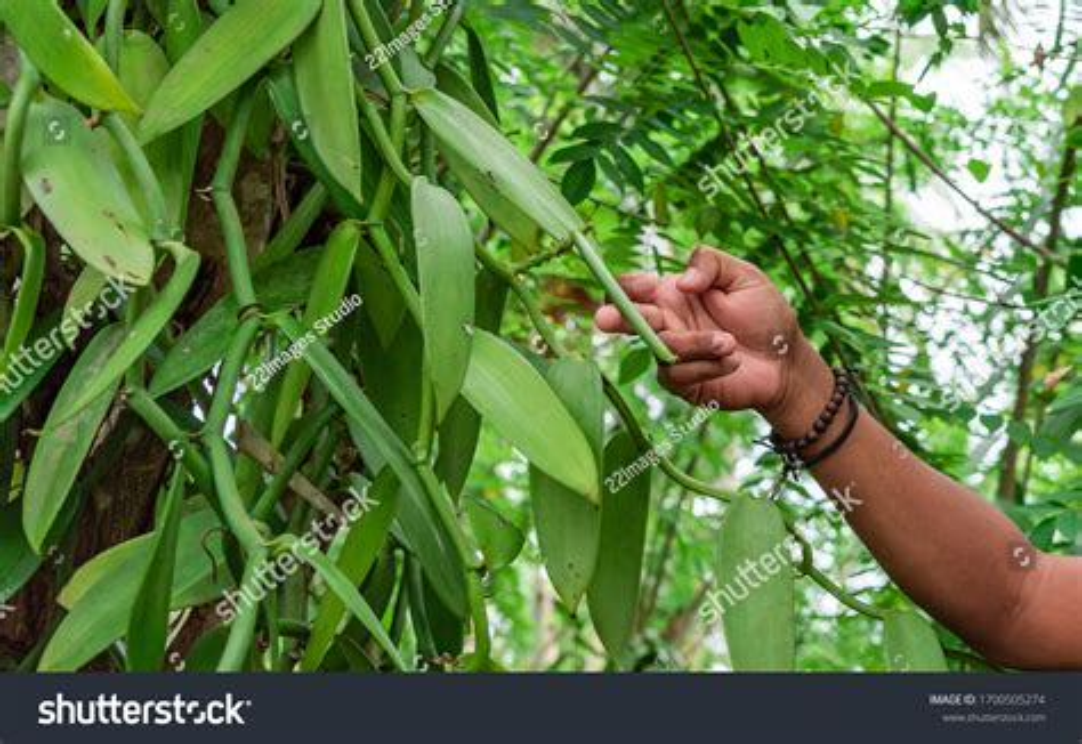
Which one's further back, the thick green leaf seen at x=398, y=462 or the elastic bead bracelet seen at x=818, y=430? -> elastic bead bracelet
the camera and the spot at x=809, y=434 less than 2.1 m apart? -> yep
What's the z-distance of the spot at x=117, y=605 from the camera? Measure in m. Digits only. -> 1.13
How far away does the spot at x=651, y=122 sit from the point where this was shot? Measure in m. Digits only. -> 1.86
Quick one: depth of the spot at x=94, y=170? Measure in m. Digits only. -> 1.11
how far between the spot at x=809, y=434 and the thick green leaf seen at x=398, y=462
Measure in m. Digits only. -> 0.37
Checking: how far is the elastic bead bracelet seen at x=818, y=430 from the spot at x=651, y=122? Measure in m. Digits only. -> 0.47
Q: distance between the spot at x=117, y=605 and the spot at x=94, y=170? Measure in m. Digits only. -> 0.19
